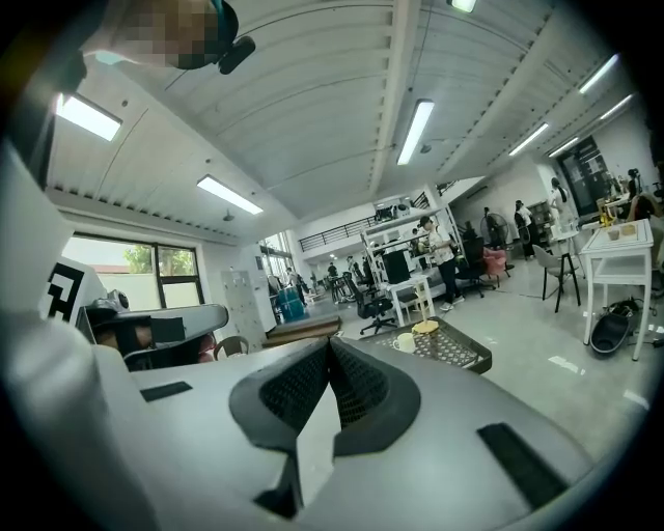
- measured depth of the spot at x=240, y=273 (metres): 3.27
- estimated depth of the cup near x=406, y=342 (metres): 0.74
